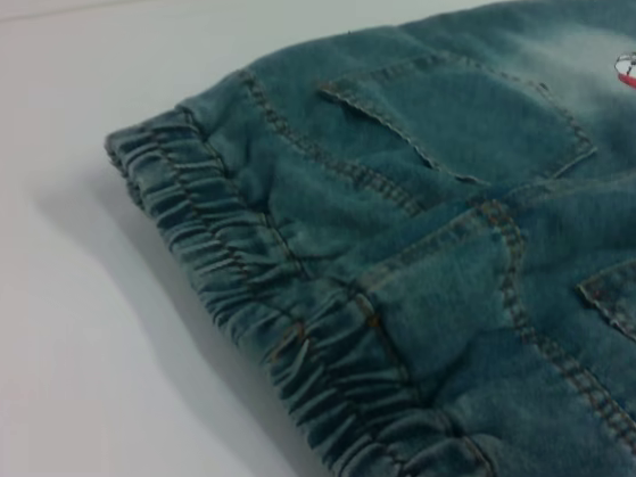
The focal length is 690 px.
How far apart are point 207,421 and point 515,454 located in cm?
10.1

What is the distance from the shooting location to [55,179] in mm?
310

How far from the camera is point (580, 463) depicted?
0.23m

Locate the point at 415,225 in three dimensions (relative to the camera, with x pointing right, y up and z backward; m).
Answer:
(0.039, 0.005, -0.279)

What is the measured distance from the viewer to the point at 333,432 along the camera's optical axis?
22.7cm

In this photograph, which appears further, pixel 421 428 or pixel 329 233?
pixel 329 233

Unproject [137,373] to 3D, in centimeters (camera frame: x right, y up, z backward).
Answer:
(-6.3, -4.7, -24.0)

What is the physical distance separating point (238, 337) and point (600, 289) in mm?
152

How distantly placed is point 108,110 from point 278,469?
21.4cm

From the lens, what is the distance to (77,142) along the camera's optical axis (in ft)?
1.09

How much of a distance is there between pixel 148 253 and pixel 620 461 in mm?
189

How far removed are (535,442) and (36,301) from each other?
0.601 feet

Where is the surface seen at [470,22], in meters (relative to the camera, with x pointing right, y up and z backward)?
(0.102, 0.145, -0.468)

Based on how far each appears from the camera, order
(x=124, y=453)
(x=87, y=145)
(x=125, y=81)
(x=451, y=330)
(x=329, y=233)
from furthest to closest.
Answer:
1. (x=125, y=81)
2. (x=87, y=145)
3. (x=329, y=233)
4. (x=451, y=330)
5. (x=124, y=453)

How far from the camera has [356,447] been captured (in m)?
0.22

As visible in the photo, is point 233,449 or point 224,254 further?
point 224,254

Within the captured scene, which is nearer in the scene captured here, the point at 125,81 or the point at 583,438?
the point at 583,438

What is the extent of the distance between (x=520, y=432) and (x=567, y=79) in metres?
0.27

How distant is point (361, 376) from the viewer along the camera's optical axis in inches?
9.40

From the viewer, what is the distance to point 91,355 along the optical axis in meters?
0.24

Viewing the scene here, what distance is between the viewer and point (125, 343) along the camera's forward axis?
249 millimetres

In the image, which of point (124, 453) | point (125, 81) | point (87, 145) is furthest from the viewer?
point (125, 81)

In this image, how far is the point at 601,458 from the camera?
9.05 inches
